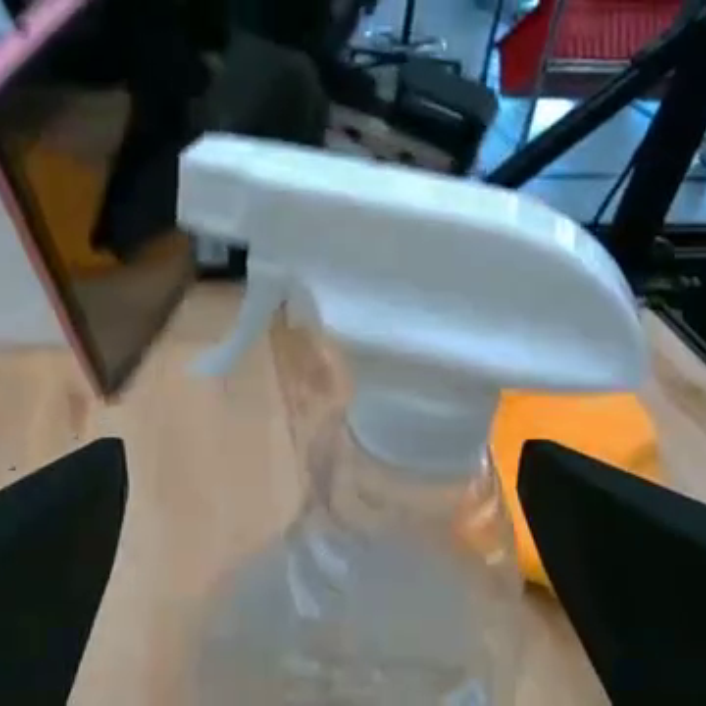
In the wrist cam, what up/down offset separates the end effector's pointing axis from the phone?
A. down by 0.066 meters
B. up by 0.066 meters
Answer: B
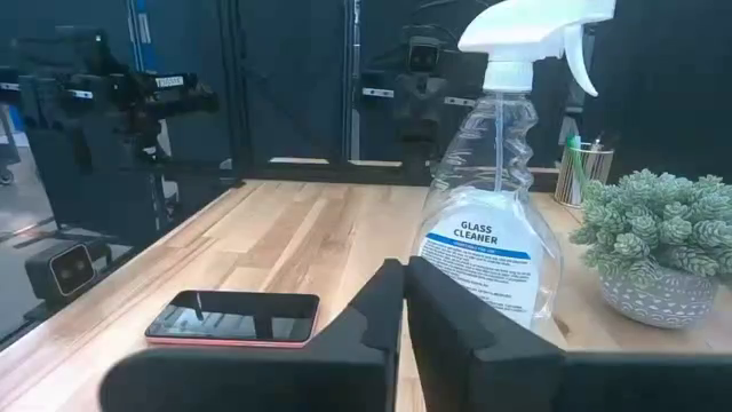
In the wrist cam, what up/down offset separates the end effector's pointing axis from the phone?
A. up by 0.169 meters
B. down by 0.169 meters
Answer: B
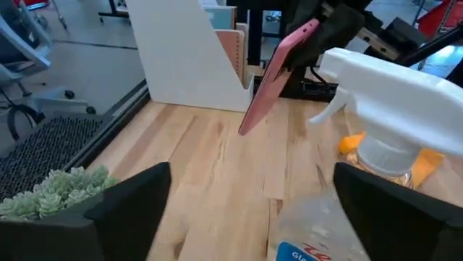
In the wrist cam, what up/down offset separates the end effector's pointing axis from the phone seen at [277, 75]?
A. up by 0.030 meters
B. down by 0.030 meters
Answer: A
